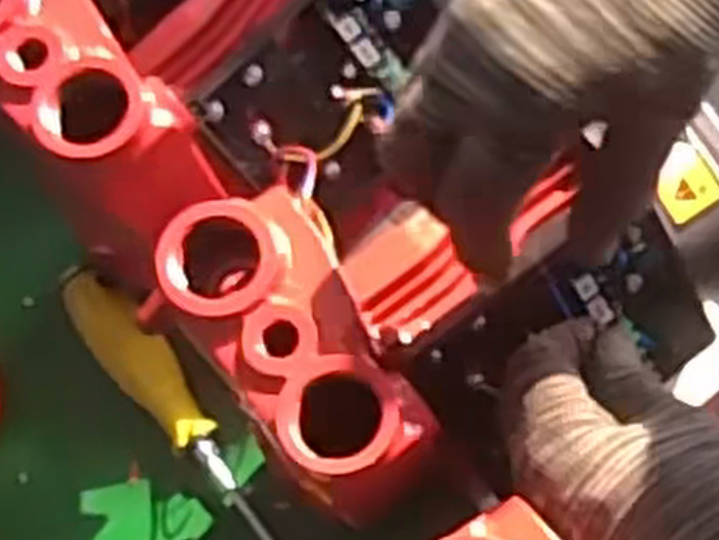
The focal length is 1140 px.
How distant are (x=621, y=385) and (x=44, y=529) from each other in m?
0.327

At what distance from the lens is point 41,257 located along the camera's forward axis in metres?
0.645

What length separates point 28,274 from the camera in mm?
647

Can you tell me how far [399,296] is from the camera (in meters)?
0.502

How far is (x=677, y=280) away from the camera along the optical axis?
1.583 feet

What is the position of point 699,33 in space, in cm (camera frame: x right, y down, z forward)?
(10.1, -7.0, 34.0)

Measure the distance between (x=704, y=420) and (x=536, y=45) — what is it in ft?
0.487

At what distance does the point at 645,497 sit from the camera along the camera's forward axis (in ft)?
1.202

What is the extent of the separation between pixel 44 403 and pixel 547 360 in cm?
31.3

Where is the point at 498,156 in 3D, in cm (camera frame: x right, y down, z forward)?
(4.3, -3.4, 35.1)

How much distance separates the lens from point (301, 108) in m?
0.548

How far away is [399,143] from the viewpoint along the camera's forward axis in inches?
14.84

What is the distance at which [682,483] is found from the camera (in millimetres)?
368

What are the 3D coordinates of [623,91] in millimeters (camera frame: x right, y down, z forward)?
(79, -54, 344)

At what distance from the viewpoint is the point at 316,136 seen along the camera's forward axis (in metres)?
0.549
